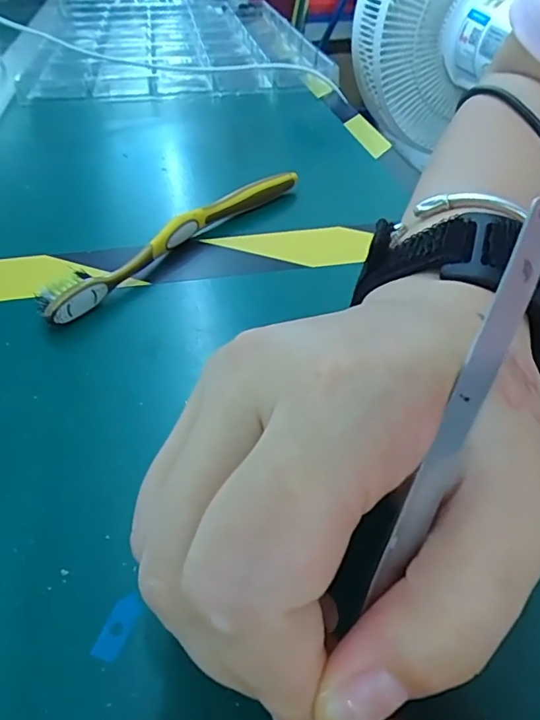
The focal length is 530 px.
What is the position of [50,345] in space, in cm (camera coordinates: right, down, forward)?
(-9.2, -0.6, 22.1)

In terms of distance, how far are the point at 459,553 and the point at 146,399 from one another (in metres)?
0.13

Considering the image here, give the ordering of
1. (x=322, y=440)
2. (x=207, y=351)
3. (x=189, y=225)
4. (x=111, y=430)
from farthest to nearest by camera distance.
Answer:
(x=189, y=225)
(x=207, y=351)
(x=111, y=430)
(x=322, y=440)

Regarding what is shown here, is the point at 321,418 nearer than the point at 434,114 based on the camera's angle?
Yes

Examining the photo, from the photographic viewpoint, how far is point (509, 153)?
0.23 metres

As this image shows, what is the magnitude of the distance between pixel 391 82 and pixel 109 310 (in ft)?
1.84

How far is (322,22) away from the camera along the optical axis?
223.1cm

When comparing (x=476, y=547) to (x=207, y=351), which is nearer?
(x=476, y=547)

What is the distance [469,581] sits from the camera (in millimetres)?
94

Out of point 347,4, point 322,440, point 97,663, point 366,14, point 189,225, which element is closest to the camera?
point 322,440

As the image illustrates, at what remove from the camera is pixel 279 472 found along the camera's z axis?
86mm

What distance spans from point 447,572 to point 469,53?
2.215ft

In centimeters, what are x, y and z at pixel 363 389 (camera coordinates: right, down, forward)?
(1.6, 0.5, 9.0)

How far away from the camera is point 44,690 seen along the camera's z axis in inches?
4.89

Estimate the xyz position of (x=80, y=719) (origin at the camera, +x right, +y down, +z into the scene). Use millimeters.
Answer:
(-43, 82, 120)

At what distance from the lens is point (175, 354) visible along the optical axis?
218 mm

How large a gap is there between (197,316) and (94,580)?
0.404 feet

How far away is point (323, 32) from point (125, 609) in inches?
103.60

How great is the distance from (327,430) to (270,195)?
256 mm

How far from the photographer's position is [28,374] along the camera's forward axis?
8.15 inches

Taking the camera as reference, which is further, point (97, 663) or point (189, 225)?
point (189, 225)

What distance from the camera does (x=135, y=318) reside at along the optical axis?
0.24 meters

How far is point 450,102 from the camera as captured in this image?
686mm
